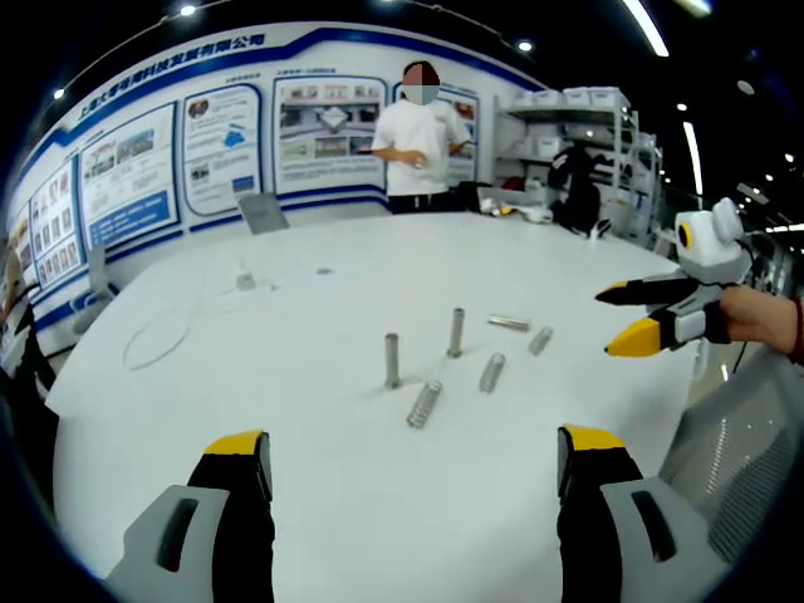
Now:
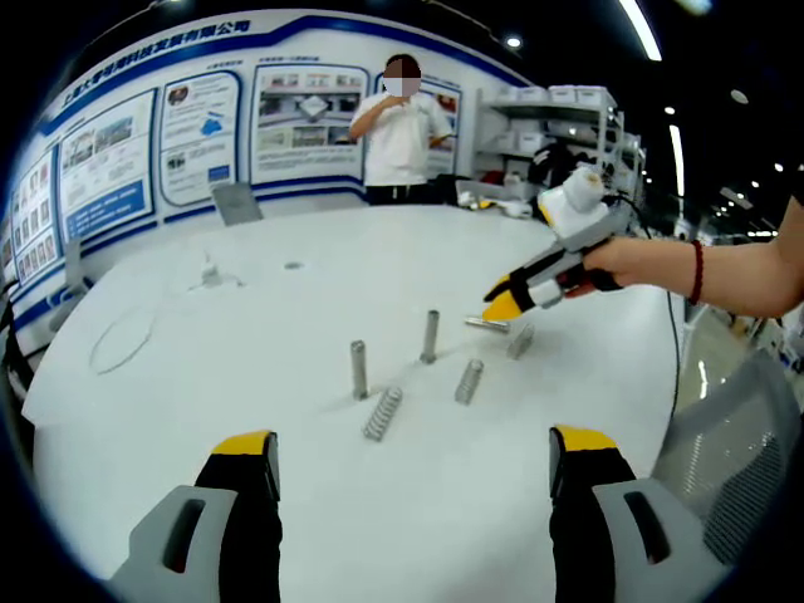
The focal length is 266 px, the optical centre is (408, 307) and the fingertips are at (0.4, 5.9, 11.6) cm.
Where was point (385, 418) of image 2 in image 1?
[425, 408]
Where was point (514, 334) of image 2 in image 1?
[534, 332]
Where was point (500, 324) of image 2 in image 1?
[521, 323]
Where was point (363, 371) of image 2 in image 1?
[396, 361]
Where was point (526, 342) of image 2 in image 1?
[546, 339]
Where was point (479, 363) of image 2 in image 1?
[501, 357]
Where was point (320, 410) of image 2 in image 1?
[356, 398]
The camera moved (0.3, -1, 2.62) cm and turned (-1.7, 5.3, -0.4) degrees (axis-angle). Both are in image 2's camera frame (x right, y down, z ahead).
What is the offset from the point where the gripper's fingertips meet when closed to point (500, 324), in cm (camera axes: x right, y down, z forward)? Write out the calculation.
In image 1: (521, 323)
Lens distortion: small
With the camera's turn undone = (521, 323) rotated by (1.7, -5.3, 0.4) degrees = (493, 315)
Parallax in y = 315 - 324 = -9 px, too small to triangulate
Depth by eye ~ 32.9 cm
Right of the camera ~ 11.8 cm
Down from the camera ~ 2.2 cm
Offset = (right, down, depth) - fingertips = (11.8, 2.2, 32.9) - (0.4, 5.9, 11.6) = (11.4, -3.7, 21.3) cm
Between the fingers? no
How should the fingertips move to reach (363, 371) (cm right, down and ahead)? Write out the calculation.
In image 1: (396, 361)
Lens distortion: small
With the camera's turn undone = (396, 361) rotated by (1.7, -5.3, 0.4) degrees = (371, 353)
Parallax in y = 353 - 371 = -18 px
Pixels from centre = 353 - 307 = 46 px
Depth = (focal length * move down - pixels from centre * move ahead) / parallax = (266 * (-1) - 46 * 2.62) / (-18) = (-266 - 120.52) / (-18) = -386.52 / (-18) = 21.5 cm
Right of the camera ~ -3.8 cm
Down from the camera ~ 5.3 cm
Offset = (right, down, depth) - fingertips = (-3.8, 5.3, 21.5) - (0.4, 5.9, 11.6) = (-4.2, -0.6, 9.9) cm
Between the fingers? no
